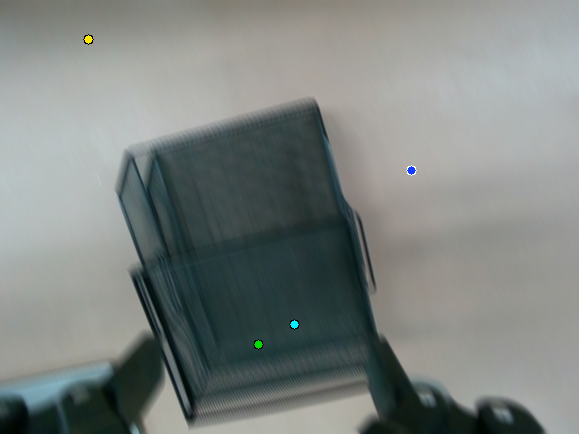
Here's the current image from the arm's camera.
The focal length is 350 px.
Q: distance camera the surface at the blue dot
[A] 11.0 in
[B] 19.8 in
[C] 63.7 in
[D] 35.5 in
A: B
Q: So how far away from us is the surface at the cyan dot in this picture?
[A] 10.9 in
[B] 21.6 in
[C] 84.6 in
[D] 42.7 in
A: B
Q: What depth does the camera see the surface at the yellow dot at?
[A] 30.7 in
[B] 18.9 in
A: B
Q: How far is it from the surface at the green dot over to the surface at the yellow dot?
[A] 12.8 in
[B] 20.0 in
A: B
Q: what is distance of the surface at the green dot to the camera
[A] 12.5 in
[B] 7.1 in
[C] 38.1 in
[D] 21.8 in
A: D
